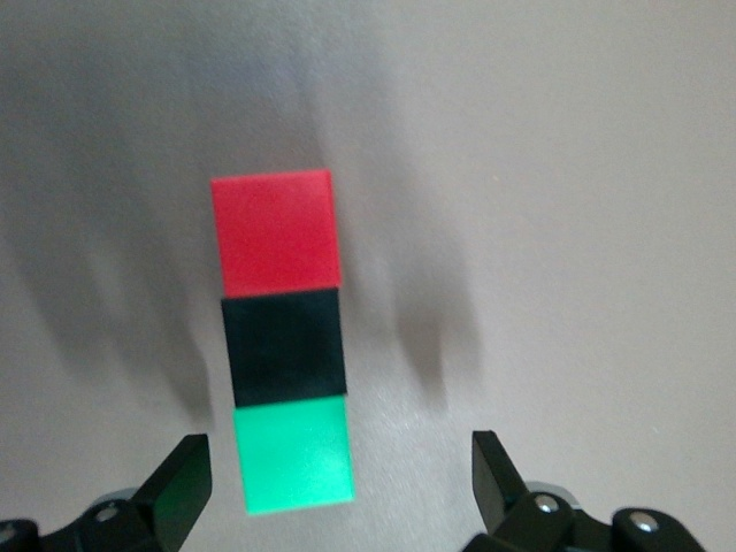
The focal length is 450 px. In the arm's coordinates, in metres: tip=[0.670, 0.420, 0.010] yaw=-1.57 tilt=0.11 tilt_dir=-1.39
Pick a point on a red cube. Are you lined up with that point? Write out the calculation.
Red cube: pixel (276, 230)
Spot straight below the gripper: (341, 439)
Gap right in the image: about -0.019 m
Gap up in the image: about 0.077 m
Image right, in the arm's axes = (cos(yaw), sin(yaw)) = (cos(-1.57), sin(-1.57)) = (0.001, -1.000)
Image up, in the arm's axes = (-sin(yaw), cos(yaw)) = (1.000, 0.001)
Move = gap right * image right + gap up * image up = -0.019 * (0.001, -1.000) + 0.077 * (1.000, 0.001) = (0.077, 0.019) m
Target = tip + move = (0.670, 0.420) + (0.077, 0.019) = (0.747, 0.439) m
Length of the move = sqrt(0.077^2 + 0.019^2) = 0.079 m
Lined up (within 0.02 m)? 0.079 >= 0.02, so no
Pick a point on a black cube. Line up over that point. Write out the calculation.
Black cube: pixel (283, 345)
Spot straight below the gripper: (341, 439)
Gap right in the image: about -0.018 m
Gap up in the image: about 0.043 m
Image right, in the arm's axes = (cos(yaw), sin(yaw)) = (cos(-1.57), sin(-1.57)) = (0.001, -1.000)
Image up, in the arm's axes = (-sin(yaw), cos(yaw)) = (1.000, 0.001)
Move = gap right * image right + gap up * image up = -0.018 * (0.001, -1.000) + 0.043 * (1.000, 0.001) = (0.043, 0.018) m
Target = tip + move = (0.670, 0.420) + (0.043, 0.018) = (0.713, 0.438) m
Length of the move = sqrt(0.043^2 + 0.018^2) = 0.047 m
Lined up before the move (within 0.02 m)? 0.047 >= 0.02, so no
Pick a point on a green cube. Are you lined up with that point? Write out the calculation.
Green cube: pixel (292, 454)
Spot straight below the gripper: (341, 439)
Gap right in the image: about -0.016 m
Gap up in the image: about 0.008 m (as if seen from straight overhead; perspective puts the point's pixel below the landing spot)
Image right, in the arm's axes = (cos(yaw), sin(yaw)) = (cos(-1.57), sin(-1.57)) = (0.001, -1.000)
Image up, in the arm's axes = (-sin(yaw), cos(yaw)) = (1.000, 0.001)
Move = gap right * image right + gap up * image up = -0.016 * (0.001, -1.000) + 0.008 * (1.000, 0.001) = (0.008, 0.016) m
Target = tip + move = (0.670, 0.420) + (0.008, 0.016) = (0.678, 0.436) m
Length of the move = sqrt(0.008^2 + 0.016^2) = 0.018 m
Lined up (within 0.02 m)? 0.018 < 0.02, so yes
